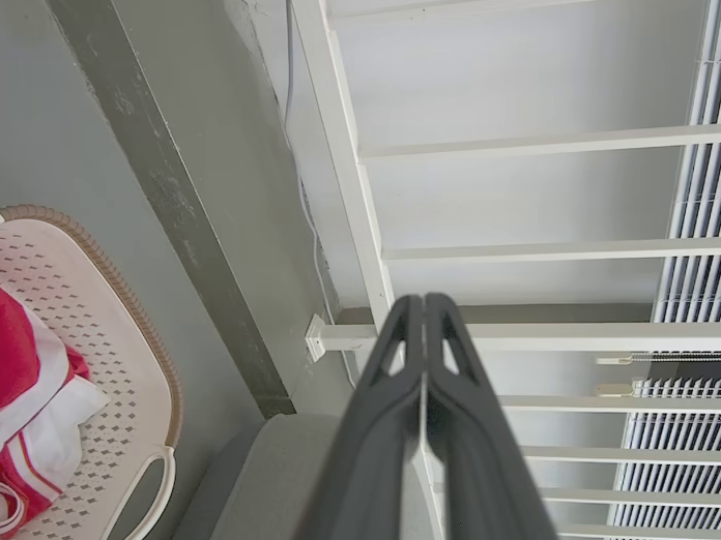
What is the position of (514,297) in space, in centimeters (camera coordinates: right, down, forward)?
(35.7, 6.2, 114.0)

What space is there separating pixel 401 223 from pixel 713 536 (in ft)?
3.293

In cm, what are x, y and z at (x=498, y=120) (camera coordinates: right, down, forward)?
(25.8, -28.0, 92.3)

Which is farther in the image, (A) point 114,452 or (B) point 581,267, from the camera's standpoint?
(B) point 581,267

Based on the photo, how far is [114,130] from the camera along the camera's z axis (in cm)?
64.1

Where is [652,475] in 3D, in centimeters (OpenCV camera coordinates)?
(71.2, 50.3, 115.3)

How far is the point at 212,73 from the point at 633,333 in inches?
31.80

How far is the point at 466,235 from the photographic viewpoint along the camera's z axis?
1.092 m

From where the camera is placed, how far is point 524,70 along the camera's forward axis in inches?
33.79

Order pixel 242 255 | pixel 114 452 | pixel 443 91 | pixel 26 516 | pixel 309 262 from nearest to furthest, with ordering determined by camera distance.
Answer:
pixel 26 516
pixel 114 452
pixel 242 255
pixel 443 91
pixel 309 262

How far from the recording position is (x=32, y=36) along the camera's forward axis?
54.2 cm

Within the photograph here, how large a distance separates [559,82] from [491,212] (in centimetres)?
29.0

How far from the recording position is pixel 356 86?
941mm

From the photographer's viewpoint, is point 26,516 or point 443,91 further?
point 443,91

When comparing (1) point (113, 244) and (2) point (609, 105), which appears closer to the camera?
(1) point (113, 244)

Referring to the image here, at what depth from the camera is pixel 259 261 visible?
33.04 inches

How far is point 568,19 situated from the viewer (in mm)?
795

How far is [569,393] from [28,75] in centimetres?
114.3

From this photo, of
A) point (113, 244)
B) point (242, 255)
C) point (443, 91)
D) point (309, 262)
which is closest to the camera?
point (113, 244)

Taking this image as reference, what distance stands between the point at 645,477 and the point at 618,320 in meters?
0.416

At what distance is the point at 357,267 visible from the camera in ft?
3.747

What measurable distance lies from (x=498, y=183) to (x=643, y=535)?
0.938 metres

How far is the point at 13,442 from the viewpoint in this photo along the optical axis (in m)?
0.448
